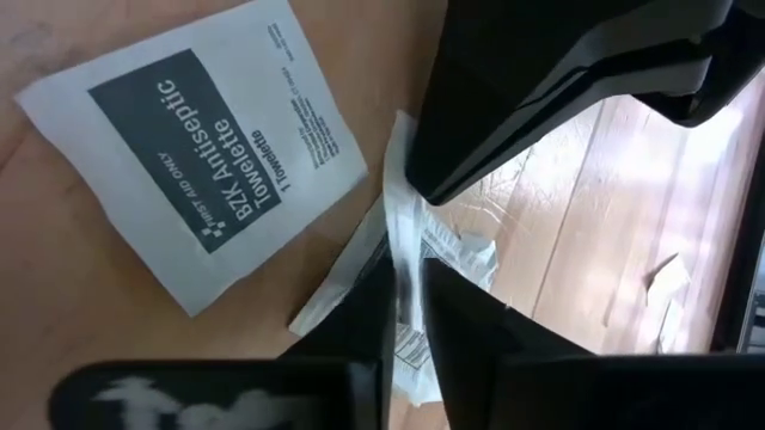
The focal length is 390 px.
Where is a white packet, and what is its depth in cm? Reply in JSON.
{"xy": [195, 126], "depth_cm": 7.8}
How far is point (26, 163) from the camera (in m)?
0.064
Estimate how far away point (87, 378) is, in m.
0.035
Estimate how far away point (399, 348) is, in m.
0.122
